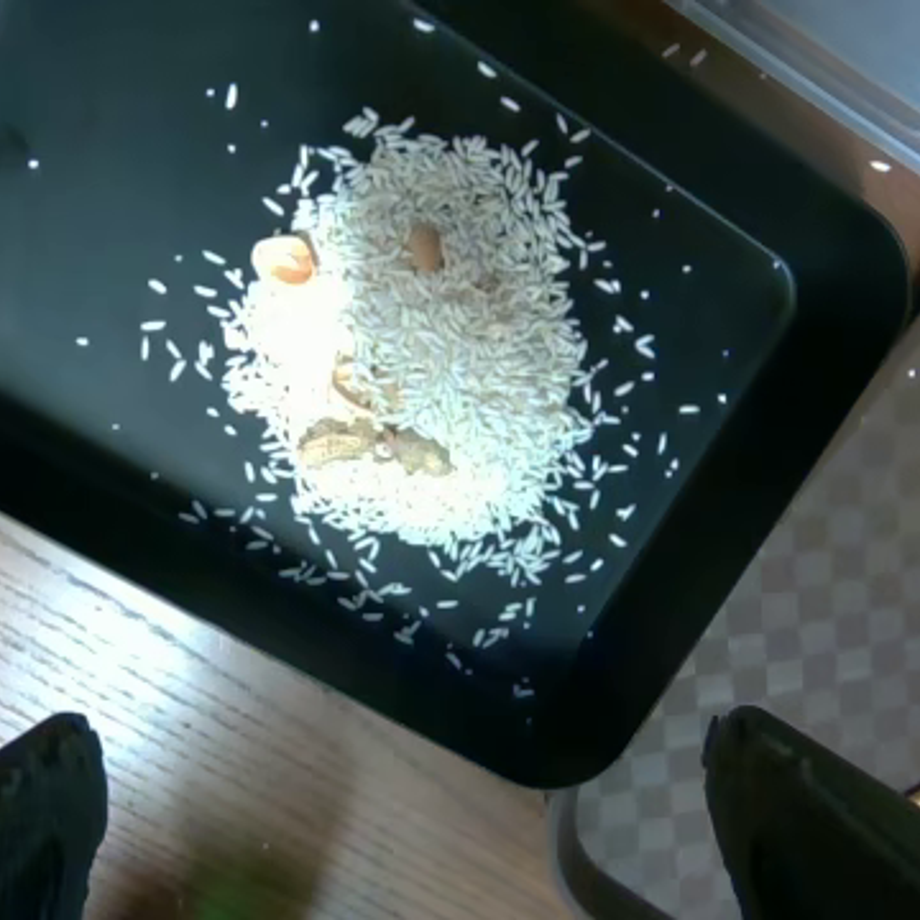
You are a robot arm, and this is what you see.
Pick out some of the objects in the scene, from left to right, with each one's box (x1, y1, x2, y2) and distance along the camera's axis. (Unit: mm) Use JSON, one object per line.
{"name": "white rice pile", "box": [222, 110, 593, 583], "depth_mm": 247}
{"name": "brown nut", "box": [250, 235, 314, 286], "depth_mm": 244}
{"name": "brown nut", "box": [299, 419, 378, 468], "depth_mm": 253}
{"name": "brown nut", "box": [332, 355, 404, 417], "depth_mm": 251}
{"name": "brown nut", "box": [383, 429, 452, 475], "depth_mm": 256}
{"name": "brown nut", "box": [406, 222, 445, 273], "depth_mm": 246}

